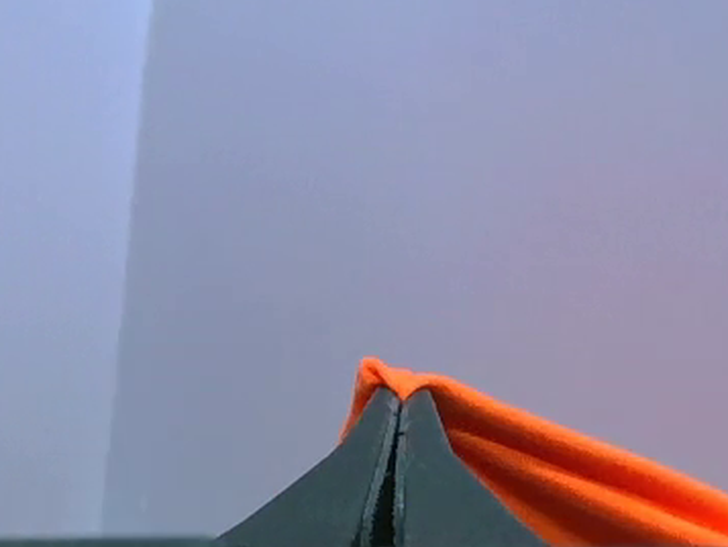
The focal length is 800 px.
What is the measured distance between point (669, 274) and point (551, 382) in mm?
141

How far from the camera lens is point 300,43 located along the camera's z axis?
638 mm

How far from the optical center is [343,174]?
2.193ft

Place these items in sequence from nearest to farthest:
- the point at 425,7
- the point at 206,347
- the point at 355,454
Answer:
the point at 355,454 → the point at 425,7 → the point at 206,347

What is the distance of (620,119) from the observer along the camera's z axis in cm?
61.8

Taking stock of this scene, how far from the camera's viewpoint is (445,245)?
0.675 metres

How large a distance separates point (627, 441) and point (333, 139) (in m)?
0.377

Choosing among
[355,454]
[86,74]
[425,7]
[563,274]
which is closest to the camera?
[355,454]

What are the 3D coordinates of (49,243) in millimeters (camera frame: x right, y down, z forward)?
(-216, -20, 573)

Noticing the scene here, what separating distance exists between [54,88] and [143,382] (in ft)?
1.076

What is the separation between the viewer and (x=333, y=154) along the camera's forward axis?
665mm

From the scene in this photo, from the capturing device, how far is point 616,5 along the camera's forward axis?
23.31 inches

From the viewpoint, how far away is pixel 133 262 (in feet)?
2.386

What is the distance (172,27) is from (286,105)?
0.347ft

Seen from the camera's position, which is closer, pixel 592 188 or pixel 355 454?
pixel 355 454

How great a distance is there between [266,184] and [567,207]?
252mm

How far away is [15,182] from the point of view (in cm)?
50.9

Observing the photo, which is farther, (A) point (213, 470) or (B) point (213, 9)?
(A) point (213, 470)

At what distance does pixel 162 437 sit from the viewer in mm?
790

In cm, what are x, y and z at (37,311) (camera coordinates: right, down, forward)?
(-22.9, 2.7, 58.2)

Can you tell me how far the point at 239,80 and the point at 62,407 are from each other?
0.300m

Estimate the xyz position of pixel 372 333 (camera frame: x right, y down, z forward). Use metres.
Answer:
(0.008, 0.054, 0.714)

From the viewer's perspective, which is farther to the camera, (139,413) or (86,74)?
(139,413)
